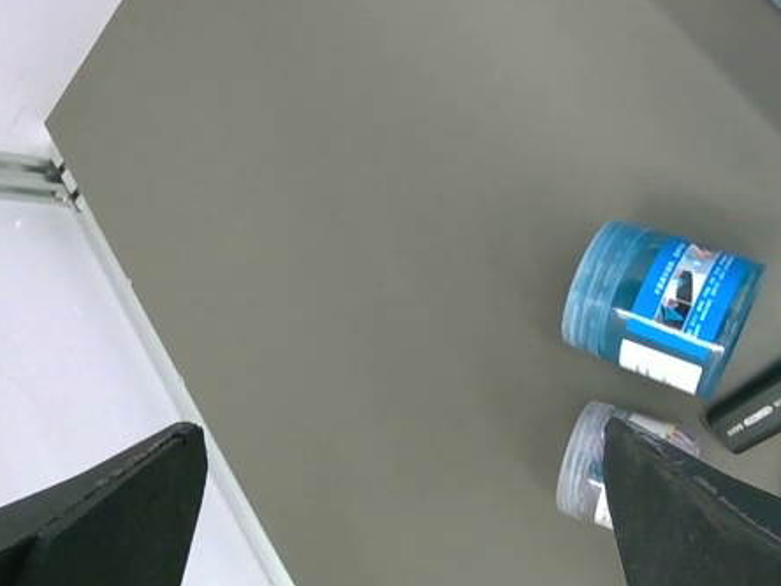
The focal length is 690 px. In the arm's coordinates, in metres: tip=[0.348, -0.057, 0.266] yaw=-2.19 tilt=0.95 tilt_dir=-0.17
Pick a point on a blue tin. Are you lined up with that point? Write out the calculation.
Blue tin: at (664, 308)
Where the gripper would land if it went straight down: (627, 374)
Gap right in the image ~ 0.019 m
Gap up in the image ~ 0.030 m
Image right, in the arm's axes = (cos(yaw), sin(yaw)) = (cos(-2.19), sin(-2.19)) = (-0.580, -0.814)
Image up, in the arm's axes = (-sin(yaw), cos(yaw)) = (0.814, -0.580)
Move = gap right * image right + gap up * image up = 0.019 * (-0.580, -0.814) + 0.030 * (0.814, -0.580) = (0.013, -0.033) m
Goal = tip + move = (0.348, -0.057) + (0.013, -0.033) = (0.361, -0.090) m
Distance to move = sqrt(0.013**2 + (-0.033)**2) = 0.035 m
Lined up (within 0.02 m)? 0.035 >= 0.02, so no
